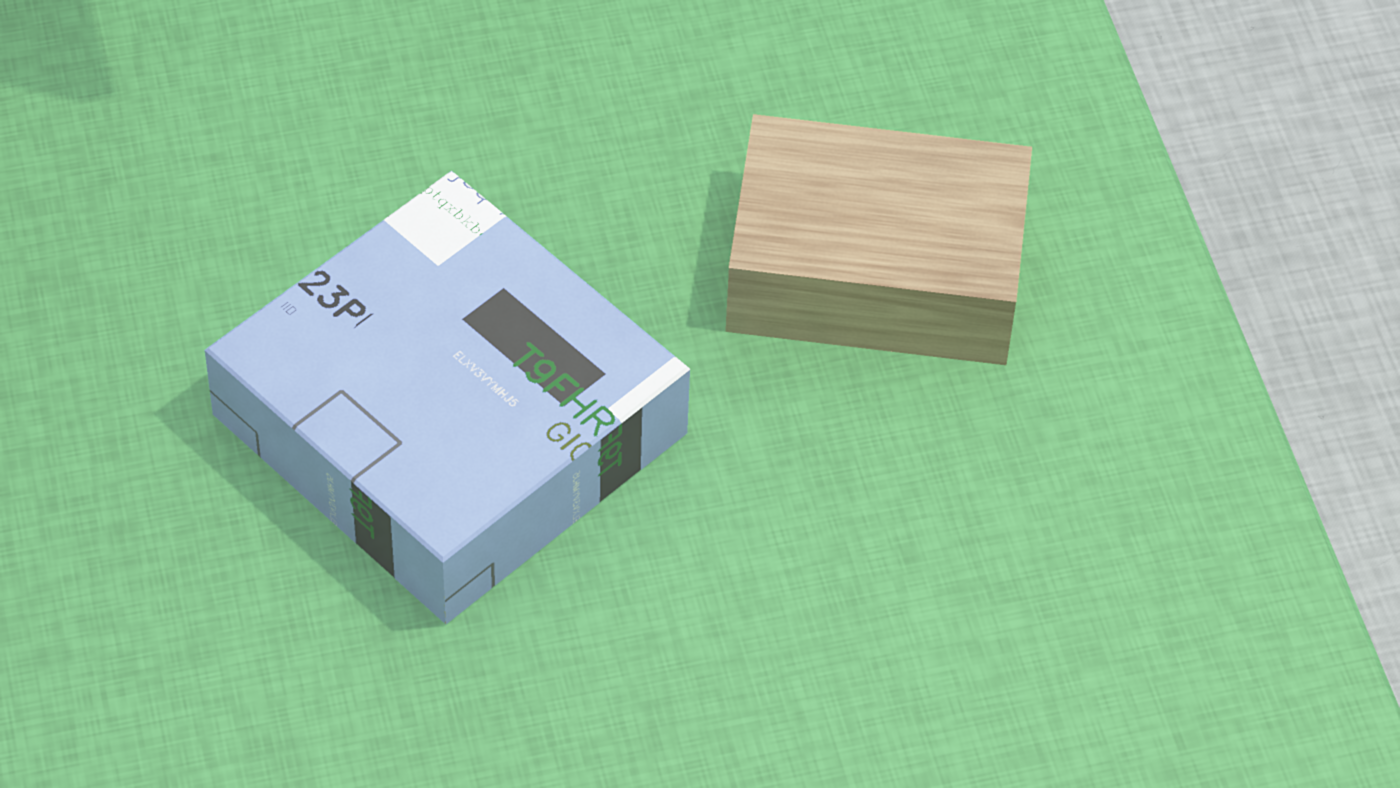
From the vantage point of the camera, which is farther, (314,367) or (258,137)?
(258,137)

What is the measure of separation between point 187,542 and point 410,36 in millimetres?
172

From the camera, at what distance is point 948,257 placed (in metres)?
0.974

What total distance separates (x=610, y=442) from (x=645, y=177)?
10.5 centimetres

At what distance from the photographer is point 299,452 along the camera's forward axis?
94.2cm

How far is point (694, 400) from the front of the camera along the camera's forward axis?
0.979 metres

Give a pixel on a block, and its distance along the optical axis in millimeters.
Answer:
(878, 239), 977 millimeters

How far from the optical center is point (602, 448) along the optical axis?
3.087 ft

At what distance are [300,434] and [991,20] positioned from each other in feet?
0.790

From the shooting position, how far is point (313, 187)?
3.333ft

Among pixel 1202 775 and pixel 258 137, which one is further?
pixel 258 137

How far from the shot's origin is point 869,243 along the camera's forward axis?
976 mm

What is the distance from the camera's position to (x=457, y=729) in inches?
36.25

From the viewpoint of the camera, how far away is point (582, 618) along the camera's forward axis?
3.084ft

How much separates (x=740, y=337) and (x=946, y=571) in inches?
3.41

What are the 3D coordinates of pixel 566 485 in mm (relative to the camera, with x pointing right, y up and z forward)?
(-32, -22, 939)

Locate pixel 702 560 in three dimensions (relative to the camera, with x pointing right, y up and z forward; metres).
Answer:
(0.001, -0.041, 0.951)
